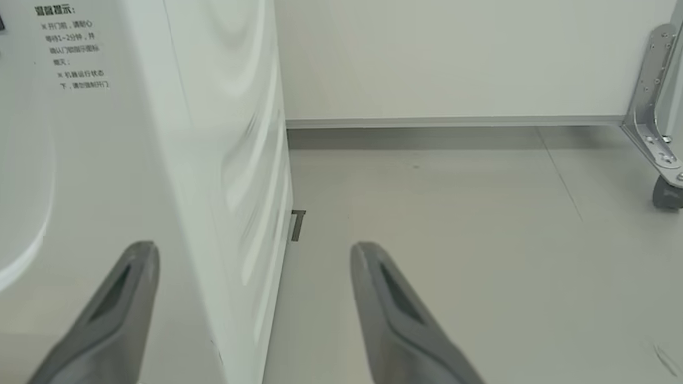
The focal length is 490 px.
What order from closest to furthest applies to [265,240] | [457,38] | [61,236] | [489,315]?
[61,236] → [265,240] → [489,315] → [457,38]

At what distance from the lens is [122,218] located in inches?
12.37

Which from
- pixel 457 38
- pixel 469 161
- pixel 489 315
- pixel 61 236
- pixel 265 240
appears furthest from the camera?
pixel 469 161

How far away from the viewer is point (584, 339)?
0.68 m

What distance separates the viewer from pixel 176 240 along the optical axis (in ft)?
1.07

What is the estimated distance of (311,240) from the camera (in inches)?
32.99

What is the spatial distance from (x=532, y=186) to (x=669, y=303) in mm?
295

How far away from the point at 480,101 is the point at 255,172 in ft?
1.80

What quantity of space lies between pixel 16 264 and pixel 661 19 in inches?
38.76

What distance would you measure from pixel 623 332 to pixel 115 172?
660mm

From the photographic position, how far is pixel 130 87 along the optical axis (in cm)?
26.4

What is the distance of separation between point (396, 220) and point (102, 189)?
0.63 m

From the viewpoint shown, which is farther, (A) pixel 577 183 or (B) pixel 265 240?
(A) pixel 577 183

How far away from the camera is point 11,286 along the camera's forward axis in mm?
354

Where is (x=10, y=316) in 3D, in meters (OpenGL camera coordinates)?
(-0.293, -0.108, -0.376)

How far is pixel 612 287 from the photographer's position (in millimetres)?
754

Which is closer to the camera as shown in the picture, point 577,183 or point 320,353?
point 320,353

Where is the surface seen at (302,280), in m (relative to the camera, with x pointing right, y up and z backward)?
(-0.065, -0.134, -0.757)

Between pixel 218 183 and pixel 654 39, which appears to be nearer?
pixel 218 183

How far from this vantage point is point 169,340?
0.39m

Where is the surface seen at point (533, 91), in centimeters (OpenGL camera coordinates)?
(31.9, 17.2, -96.5)

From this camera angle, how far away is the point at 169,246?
32.9cm

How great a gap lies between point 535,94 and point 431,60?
0.19 m
